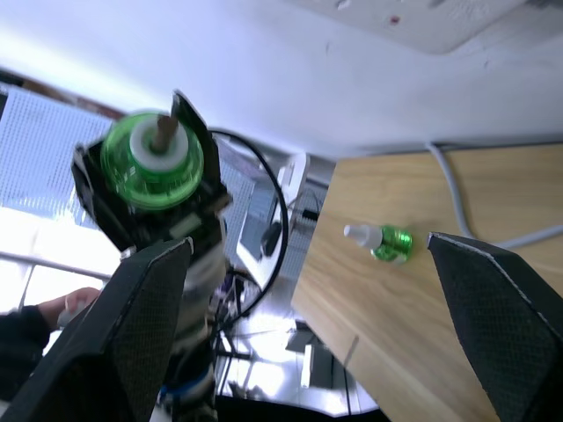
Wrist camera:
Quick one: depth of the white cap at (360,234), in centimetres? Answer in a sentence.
In camera coordinates, the white cap at (360,234) has a depth of 41.1 cm.
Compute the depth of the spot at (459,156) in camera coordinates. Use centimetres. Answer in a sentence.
From the lens, the spot at (459,156) is about 37.7 cm away.
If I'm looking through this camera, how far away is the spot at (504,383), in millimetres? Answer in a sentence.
Measured from the camera, the spot at (504,383) is 70 mm away.
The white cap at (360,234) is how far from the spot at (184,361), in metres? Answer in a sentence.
The real-world distance between the spot at (184,361) and the white cap at (360,234) is approximately 0.236 m.
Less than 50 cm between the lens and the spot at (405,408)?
Yes
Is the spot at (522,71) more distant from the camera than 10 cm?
Yes
